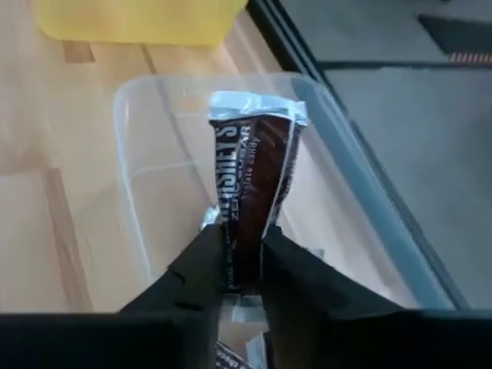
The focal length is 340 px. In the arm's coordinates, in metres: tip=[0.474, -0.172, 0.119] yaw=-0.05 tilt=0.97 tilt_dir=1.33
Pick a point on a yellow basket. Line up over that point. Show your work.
Yellow basket: at (137, 19)
Going straight down, the gripper lands at: (248, 245)
Gap right in the image ≈ -0.057 m
Gap up in the image ≈ 0.227 m
Image right, in the arm's axes = (cos(yaw), sin(yaw)) = (cos(-0.05), sin(-0.05)) = (0.999, -0.050)
Image up, in the arm's axes = (-sin(yaw), cos(yaw)) = (0.050, 0.999)
Move = gap right × image right + gap up × image up = -0.057 × (0.999, -0.050) + 0.227 × (0.050, 0.999) = (-0.046, 0.230) m
Target = tip + move = (0.474, -0.172) + (-0.046, 0.230) = (0.428, 0.058) m
Distance to move = √((-0.046)² + 0.230²) = 0.235 m
Already lined up (within 0.02 m)? 0.235 ≥ 0.02, so no
